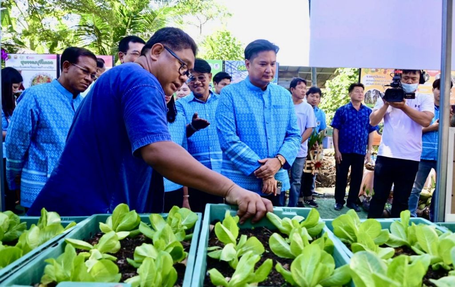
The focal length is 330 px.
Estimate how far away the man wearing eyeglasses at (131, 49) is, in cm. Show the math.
Edges: (131, 35), (131, 61)
True size ≈ 22.9 cm
Size in the image = 61 - 35 = 26 px
Depth = focal length · true size / size in the image = 330 · 22.9 / 26 = 290.7 cm
